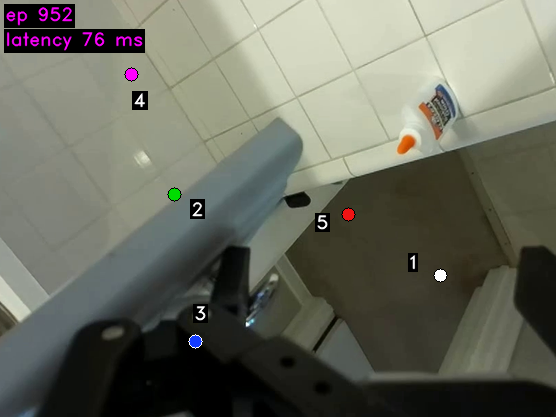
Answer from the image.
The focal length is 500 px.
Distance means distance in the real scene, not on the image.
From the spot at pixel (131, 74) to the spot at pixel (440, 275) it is 66 inches.
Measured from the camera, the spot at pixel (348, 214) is 89 inches away.
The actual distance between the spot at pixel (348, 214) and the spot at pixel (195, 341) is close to 86 inches.
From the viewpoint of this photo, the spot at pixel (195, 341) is 4 inches away.
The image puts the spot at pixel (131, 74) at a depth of 34 inches.
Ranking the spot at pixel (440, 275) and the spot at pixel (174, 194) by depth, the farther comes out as the spot at pixel (440, 275).
